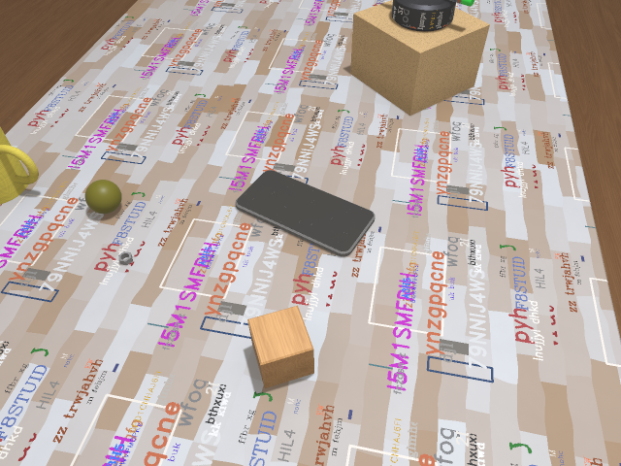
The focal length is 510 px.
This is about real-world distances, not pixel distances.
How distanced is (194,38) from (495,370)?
2.379ft

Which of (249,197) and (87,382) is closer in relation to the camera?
(87,382)

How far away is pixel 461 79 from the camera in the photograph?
0.736 m

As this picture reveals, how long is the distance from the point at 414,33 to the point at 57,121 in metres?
0.514

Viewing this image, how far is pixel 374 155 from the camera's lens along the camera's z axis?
663 millimetres

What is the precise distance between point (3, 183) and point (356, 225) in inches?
16.46

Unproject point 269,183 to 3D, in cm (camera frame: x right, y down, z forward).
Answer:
(-5.0, -6.0, 61.7)

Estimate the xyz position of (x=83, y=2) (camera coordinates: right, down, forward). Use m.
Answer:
(-1.091, -1.109, 2.439)

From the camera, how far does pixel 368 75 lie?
2.489 feet

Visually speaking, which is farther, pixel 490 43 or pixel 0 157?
pixel 490 43

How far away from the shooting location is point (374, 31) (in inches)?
27.71

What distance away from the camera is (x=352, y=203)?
1.946ft

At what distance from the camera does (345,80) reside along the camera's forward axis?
78.4 cm

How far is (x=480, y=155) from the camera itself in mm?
660

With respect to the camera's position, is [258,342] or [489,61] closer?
[258,342]

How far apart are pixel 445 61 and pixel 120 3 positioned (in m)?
2.228

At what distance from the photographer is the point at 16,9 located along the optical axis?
7.874ft
